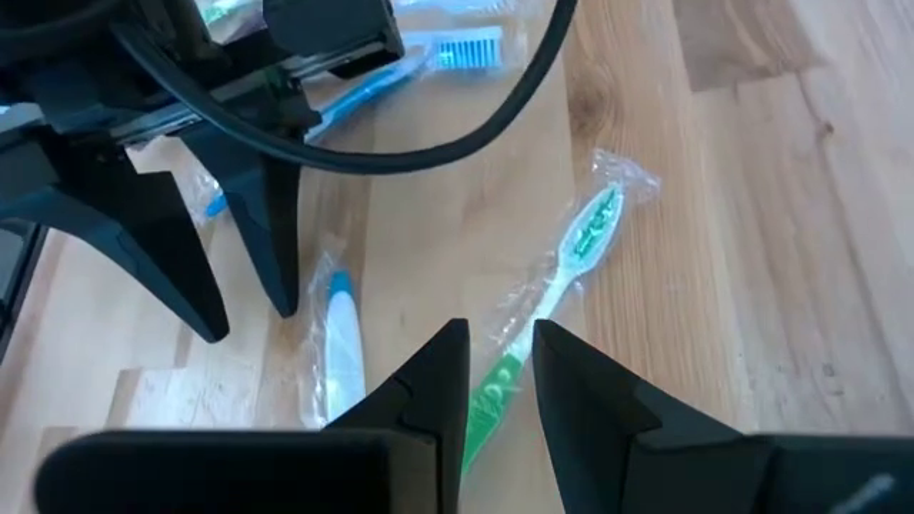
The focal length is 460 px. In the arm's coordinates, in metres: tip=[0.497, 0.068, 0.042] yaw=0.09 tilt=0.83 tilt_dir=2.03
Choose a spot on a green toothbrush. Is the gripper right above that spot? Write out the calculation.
Green toothbrush: pixel (556, 293)
Spot straight below the gripper: (544, 369)
Offset right in the picture ~ 0.006 m
Offset up in the picture ~ 0.026 m
Picture right, in the arm's axes = (cos(yaw), sin(yaw)) = (cos(0.09), sin(0.09)) = (0.996, 0.090)
Picture up, in the arm's axes = (-sin(yaw), cos(yaw)) = (-0.090, 0.996)
Move = offset right * picture right + offset up * picture up = 0.006 * (0.996, 0.090) + 0.026 * (-0.090, 0.996) = (0.004, 0.026) m
Target = tip + move = (0.497, 0.068) + (0.004, 0.026) = (0.501, 0.094) m
Distance to move = sqrt(0.004**2 + 0.026**2) = 0.026 m
Lined up (within 0.02 m)? 0.026 >= 0.02, so no
